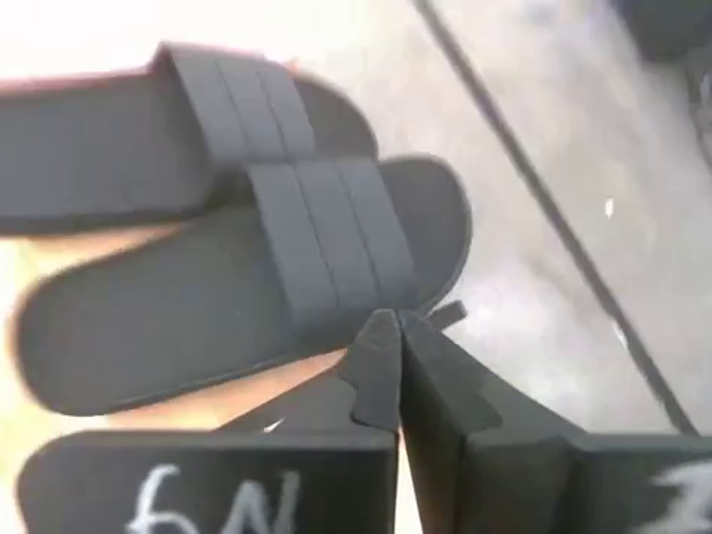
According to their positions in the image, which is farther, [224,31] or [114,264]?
[224,31]

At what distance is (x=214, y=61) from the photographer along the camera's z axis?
10.47 inches

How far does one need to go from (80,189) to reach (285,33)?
39.2 cm

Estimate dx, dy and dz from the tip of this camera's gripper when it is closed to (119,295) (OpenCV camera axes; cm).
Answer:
(-12.2, -0.4, 11.8)

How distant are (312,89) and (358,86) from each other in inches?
11.15

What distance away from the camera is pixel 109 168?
9.85 inches

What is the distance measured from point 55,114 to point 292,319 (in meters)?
0.171

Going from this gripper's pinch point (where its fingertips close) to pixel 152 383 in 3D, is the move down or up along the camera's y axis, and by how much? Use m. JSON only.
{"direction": "down", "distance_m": 0.035}

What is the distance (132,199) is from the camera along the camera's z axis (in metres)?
0.248

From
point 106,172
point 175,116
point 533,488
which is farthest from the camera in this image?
point 175,116

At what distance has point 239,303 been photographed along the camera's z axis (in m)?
0.233

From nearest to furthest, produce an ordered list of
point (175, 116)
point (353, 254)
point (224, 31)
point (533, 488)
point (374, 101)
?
point (533, 488) < point (353, 254) < point (175, 116) < point (224, 31) < point (374, 101)

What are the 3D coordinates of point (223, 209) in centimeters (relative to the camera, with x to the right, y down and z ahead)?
(-7.2, -3.1, 26.0)

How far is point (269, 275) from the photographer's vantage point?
0.238 metres

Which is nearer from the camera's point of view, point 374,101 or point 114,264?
point 114,264

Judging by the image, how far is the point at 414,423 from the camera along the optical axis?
0.266ft

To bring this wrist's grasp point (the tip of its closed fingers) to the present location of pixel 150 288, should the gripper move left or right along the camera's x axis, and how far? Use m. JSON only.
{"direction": "left", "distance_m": 0.108}

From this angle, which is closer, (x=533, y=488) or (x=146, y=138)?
(x=533, y=488)

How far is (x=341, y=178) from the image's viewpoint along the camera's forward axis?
0.234 metres

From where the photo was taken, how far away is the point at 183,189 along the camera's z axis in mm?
256

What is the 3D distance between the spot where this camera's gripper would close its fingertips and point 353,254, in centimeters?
12.0

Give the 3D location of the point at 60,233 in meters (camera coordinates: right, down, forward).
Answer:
(-0.154, -0.017, 0.245)

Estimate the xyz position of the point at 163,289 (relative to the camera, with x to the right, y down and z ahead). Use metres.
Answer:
(-0.093, 0.011, 0.231)

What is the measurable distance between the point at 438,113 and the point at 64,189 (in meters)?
0.471

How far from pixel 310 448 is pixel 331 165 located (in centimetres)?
21.2

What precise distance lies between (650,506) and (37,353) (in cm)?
24.6

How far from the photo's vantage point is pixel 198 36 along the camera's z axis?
508mm
